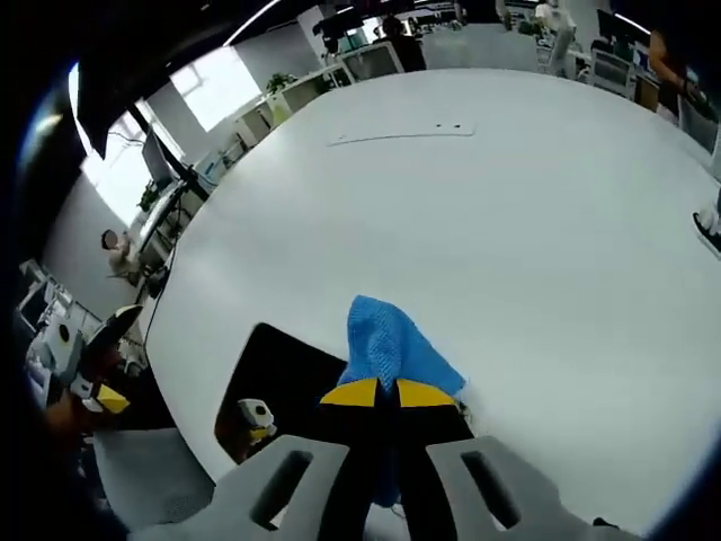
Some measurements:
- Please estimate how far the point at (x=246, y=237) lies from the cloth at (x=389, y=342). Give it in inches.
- 13.6 inches
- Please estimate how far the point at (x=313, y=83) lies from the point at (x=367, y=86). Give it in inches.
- 134.6 inches
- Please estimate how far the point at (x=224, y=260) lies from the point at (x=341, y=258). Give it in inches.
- 9.5 inches
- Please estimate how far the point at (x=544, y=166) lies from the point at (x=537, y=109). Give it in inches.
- 9.4 inches
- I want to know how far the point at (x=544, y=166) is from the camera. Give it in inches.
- 8.9 inches
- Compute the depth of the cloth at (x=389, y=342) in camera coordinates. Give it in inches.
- 4.5 inches
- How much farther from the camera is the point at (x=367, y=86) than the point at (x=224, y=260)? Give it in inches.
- 14.6 inches
